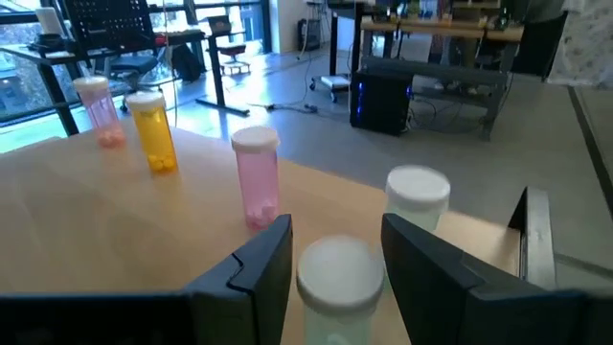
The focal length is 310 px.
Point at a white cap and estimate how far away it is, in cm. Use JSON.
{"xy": [338, 273], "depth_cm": 8.9}
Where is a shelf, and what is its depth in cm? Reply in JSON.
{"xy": [144, 221], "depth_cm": 20.3}
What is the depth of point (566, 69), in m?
4.04
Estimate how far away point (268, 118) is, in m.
2.93
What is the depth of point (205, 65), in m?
3.81
